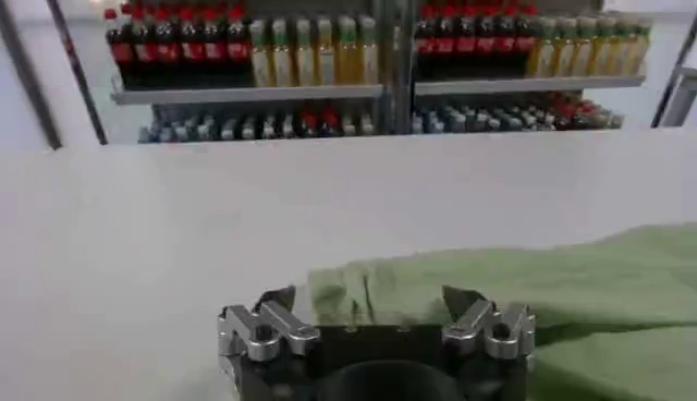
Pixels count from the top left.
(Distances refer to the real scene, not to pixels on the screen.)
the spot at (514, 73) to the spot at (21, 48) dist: 83.7 in
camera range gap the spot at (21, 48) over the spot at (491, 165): 44.4 in
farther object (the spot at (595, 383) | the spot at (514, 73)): The spot at (514, 73)
